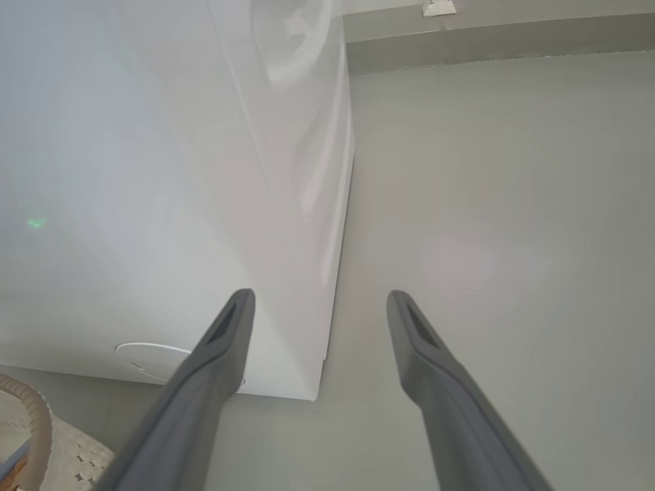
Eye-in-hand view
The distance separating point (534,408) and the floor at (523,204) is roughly 0.291 m.
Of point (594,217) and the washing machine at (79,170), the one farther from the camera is point (594,217).
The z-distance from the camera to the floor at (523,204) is 0.488 m.
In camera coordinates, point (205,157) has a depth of 0.117 m.
